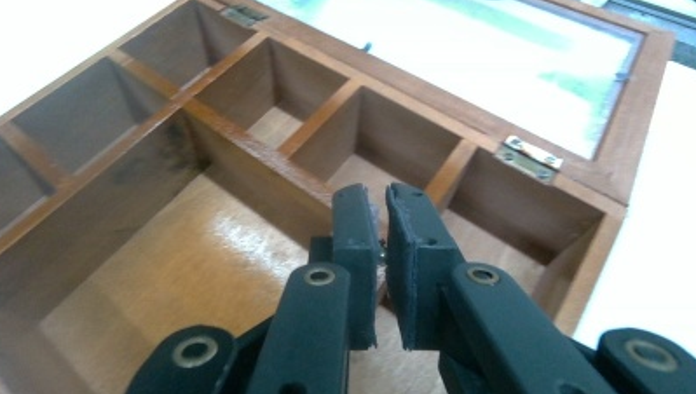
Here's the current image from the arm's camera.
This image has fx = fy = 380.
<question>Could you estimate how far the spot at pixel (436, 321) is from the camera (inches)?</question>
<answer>3.0 in</answer>
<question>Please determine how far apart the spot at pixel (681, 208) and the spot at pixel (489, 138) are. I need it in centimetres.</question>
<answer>13.0 cm</answer>
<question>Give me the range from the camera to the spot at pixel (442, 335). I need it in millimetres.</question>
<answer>76 mm</answer>
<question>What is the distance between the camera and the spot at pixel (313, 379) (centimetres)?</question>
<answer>4.8 cm</answer>
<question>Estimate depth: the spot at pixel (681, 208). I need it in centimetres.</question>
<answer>20.8 cm</answer>
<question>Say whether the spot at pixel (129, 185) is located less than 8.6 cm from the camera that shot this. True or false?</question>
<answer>false</answer>
